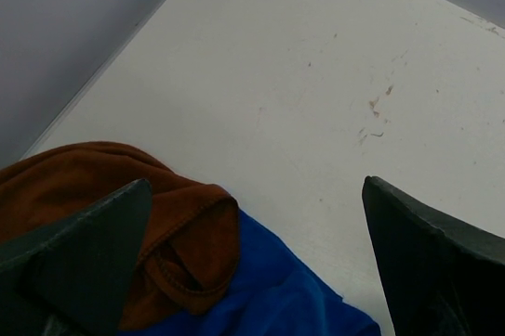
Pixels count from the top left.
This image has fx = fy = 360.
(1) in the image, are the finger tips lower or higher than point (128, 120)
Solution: lower
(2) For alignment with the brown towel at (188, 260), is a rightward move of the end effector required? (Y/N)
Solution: N
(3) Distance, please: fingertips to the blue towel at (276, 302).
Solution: 0.180m
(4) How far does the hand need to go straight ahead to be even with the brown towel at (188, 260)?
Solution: 0.040m
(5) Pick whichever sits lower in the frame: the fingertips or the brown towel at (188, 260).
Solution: the brown towel at (188, 260)
